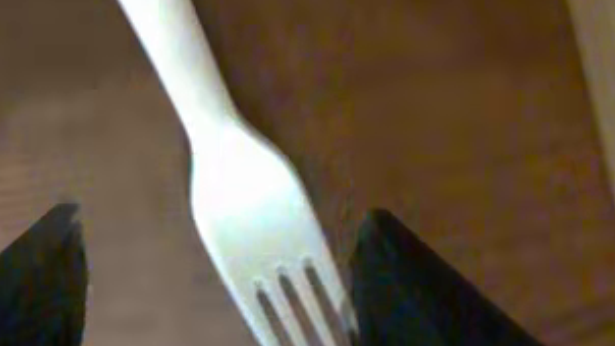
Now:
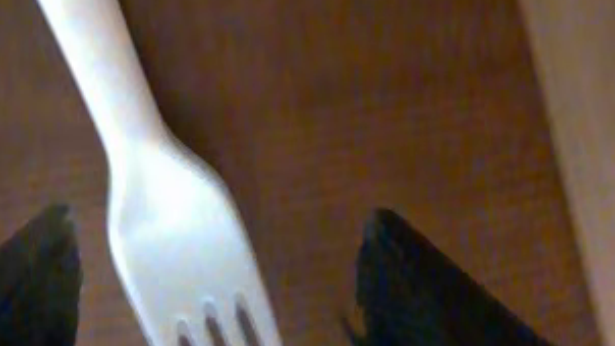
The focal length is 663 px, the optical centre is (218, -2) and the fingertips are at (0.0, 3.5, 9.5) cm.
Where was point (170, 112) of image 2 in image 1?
[240, 98]
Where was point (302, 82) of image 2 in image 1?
[358, 62]
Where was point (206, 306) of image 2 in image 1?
[279, 268]
